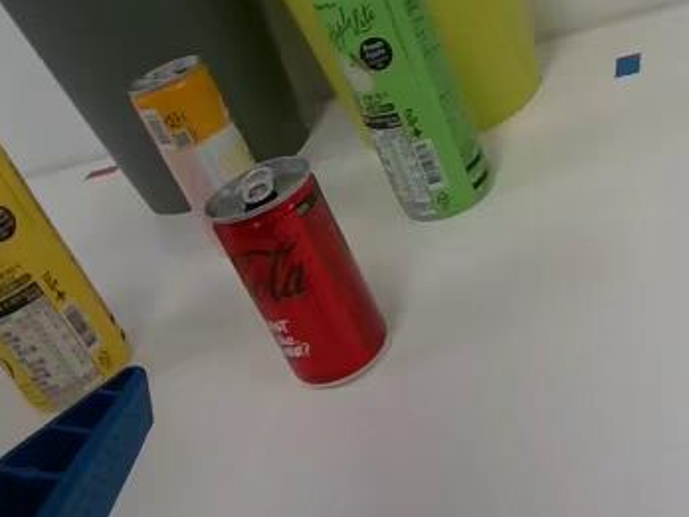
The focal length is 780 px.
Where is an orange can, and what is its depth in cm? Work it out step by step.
Pixel: (185, 133)
Opposite edges: (161, 151), (229, 111)
Size in pixels = √((229 − 161)² + (151 − 111)²) = 79 px
Real size ≈ 5.1 cm
Depth = focal length × real size ÷ size in pixels = 780 × 5.1 ÷ 79 = 50.4 cm
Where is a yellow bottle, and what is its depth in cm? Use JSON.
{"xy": [20, 284], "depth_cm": 41.8}
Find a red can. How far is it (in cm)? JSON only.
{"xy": [297, 272], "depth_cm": 35.0}
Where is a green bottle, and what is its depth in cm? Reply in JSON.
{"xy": [391, 66], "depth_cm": 44.3}
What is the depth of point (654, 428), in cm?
29.6
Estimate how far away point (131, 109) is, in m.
0.60
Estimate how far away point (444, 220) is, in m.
0.49
